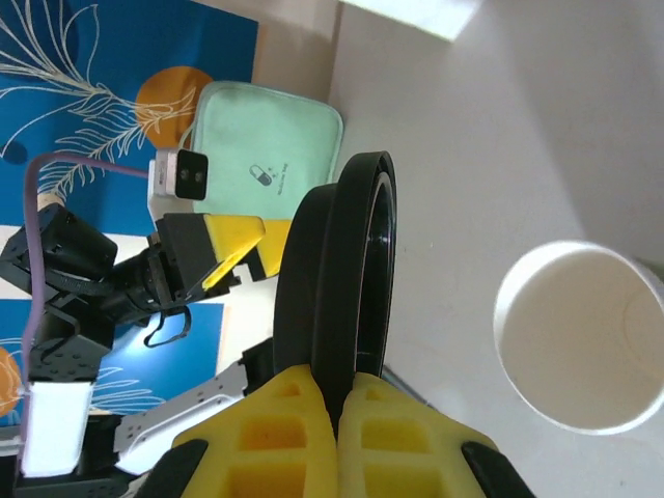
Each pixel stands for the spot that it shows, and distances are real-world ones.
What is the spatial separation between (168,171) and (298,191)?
34.4 centimetres

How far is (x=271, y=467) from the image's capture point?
2.30 inches

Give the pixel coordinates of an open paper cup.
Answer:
(581, 337)

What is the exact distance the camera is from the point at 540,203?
1.093 ft

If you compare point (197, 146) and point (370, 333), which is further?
point (197, 146)

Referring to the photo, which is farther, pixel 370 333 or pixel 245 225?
pixel 245 225

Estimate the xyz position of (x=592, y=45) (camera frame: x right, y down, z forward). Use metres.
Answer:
(0.197, -0.153, 0.303)

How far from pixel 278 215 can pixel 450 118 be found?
0.323 m

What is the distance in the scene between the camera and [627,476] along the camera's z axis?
261 millimetres

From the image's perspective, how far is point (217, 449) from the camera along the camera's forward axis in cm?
6.1

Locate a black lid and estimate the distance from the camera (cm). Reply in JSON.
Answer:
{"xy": [340, 259], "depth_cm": 8.6}

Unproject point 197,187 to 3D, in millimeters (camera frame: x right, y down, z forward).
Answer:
(-115, -54, 355)

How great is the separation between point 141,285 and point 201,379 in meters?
0.565

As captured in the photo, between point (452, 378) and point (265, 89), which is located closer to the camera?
point (452, 378)

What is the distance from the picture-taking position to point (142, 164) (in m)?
0.701

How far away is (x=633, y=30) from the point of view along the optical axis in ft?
0.911

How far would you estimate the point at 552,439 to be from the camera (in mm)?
307

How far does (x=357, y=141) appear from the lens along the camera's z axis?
0.632m

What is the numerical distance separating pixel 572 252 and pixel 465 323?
8.37 inches

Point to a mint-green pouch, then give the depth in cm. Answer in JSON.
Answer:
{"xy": [272, 133], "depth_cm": 61.7}
